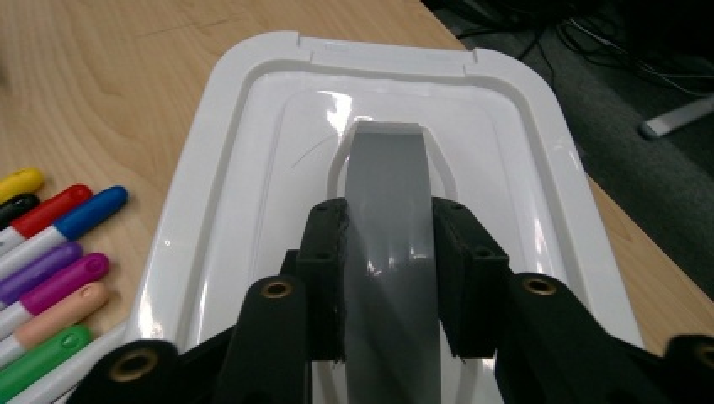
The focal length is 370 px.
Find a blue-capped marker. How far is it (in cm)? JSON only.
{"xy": [88, 214], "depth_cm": 24.7}
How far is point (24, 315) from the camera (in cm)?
21.3
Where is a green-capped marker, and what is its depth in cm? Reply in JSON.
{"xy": [46, 357], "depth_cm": 20.4}
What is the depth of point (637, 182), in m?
1.233
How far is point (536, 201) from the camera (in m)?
0.203
